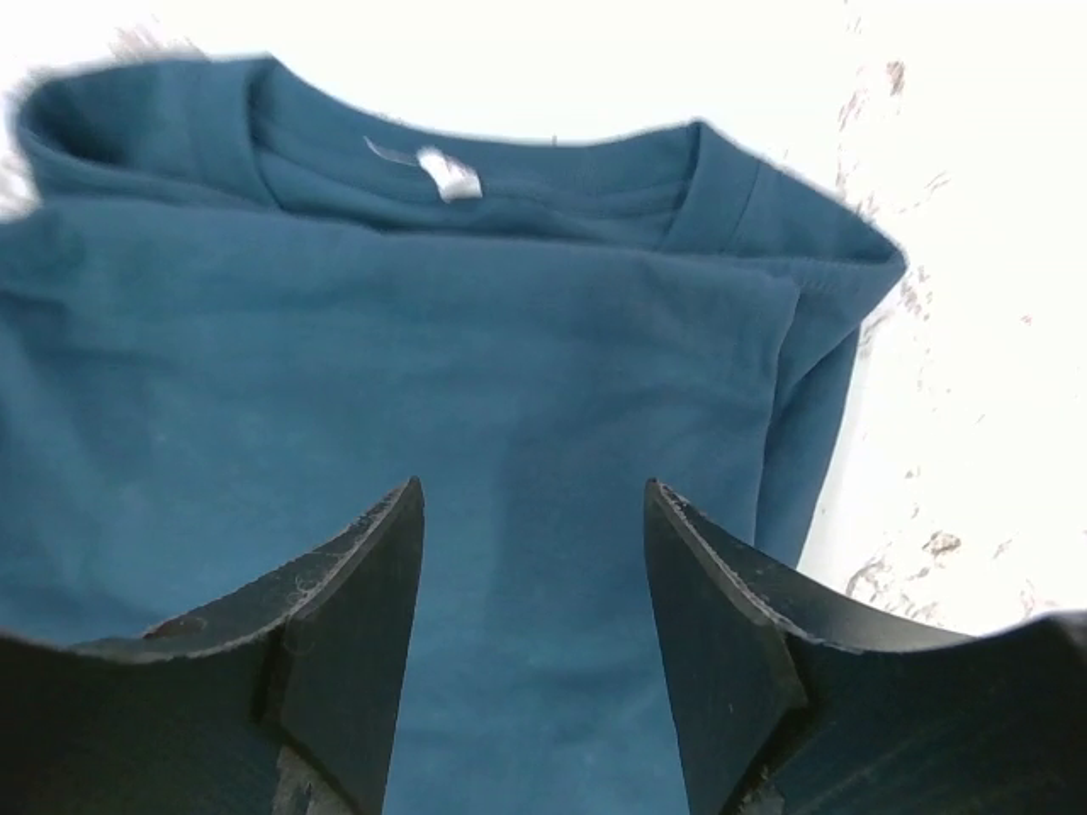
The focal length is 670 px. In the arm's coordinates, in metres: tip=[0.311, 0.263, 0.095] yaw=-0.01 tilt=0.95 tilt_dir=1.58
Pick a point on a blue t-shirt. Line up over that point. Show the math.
Blue t-shirt: at (259, 330)
Spot straight below the gripper: (538, 492)
Gap right in the picture: about -0.087 m
Gap up in the picture: about 0.051 m
Picture right, in the arm's axes = (cos(yaw), sin(yaw)) = (cos(-0.01), sin(-0.01)) = (1.000, -0.010)
Picture up, in the arm's axes = (-sin(yaw), cos(yaw)) = (0.010, 1.000)
Move = gap right * picture right + gap up * picture up = -0.087 * (1.000, -0.010) + 0.051 * (0.010, 1.000) = (-0.086, 0.052) m
Target = tip + move = (0.311, 0.263) + (-0.086, 0.052) = (0.225, 0.315) m
Distance to move = sqrt((-0.086)^2 + 0.052^2) = 0.100 m
Lined up before moving (within 0.02 m)? 0.100 >= 0.02, so no
